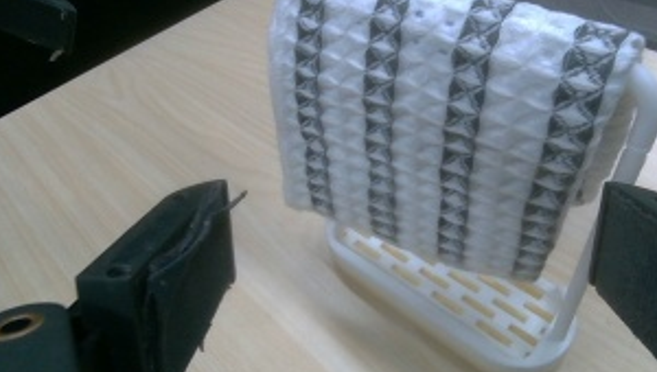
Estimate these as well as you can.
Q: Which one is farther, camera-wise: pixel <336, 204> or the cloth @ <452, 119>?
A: Pixel <336, 204> is further.
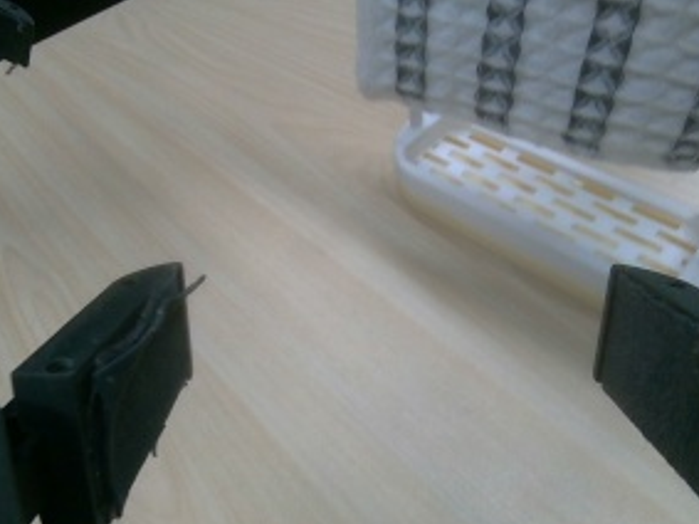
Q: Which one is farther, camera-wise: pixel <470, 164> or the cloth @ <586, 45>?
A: Pixel <470, 164> is further.
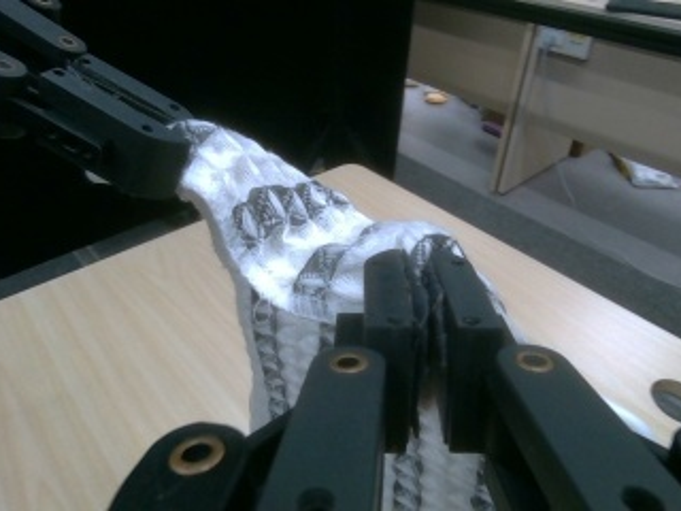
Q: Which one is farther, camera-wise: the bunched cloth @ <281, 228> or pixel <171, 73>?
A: Pixel <171, 73> is further.
